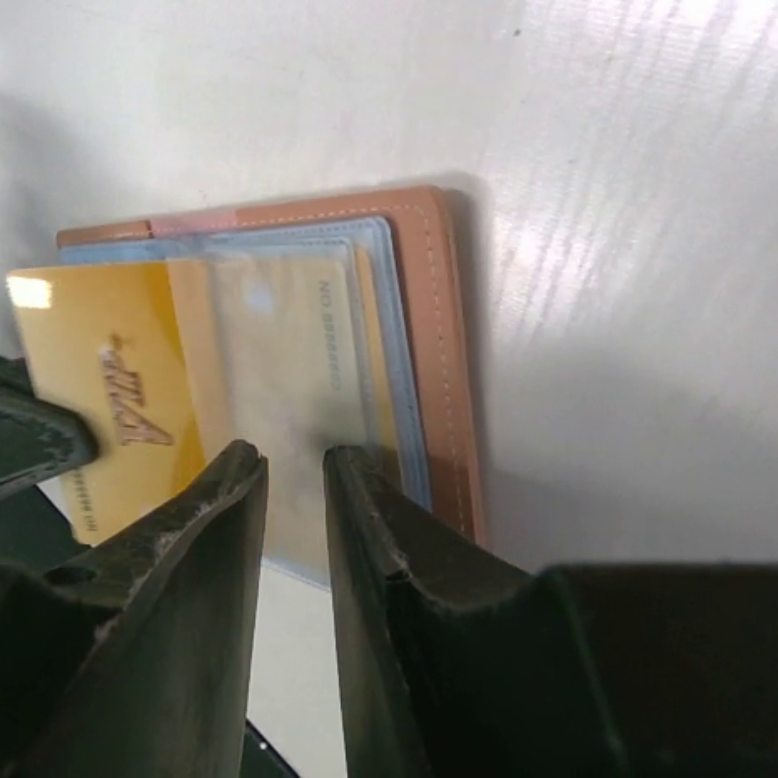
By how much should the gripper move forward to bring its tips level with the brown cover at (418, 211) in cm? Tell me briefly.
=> Still 2.1 cm.
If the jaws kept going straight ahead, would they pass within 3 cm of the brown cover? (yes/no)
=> no
